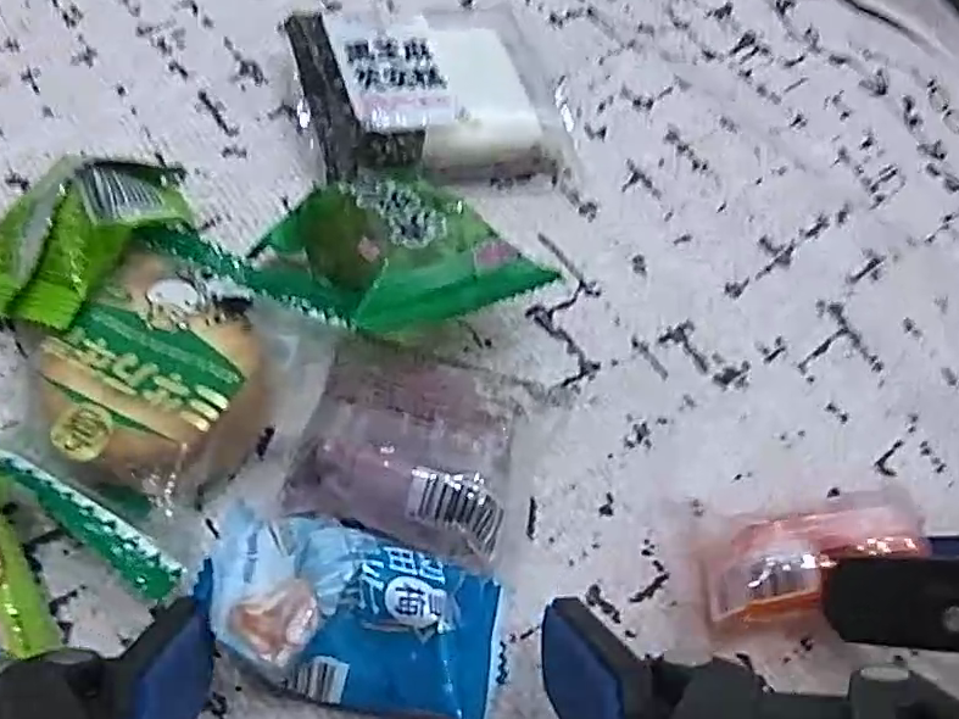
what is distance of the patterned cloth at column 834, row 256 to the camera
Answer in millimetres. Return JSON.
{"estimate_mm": 249}

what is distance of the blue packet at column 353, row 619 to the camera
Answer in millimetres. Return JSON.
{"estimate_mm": 159}

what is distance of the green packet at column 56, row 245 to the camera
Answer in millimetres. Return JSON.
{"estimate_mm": 194}

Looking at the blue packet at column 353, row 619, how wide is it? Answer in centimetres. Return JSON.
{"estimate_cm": 3.2}

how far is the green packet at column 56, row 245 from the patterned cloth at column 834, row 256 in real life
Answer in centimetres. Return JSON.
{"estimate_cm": 21.8}

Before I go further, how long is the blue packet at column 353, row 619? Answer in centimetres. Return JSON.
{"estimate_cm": 5.8}

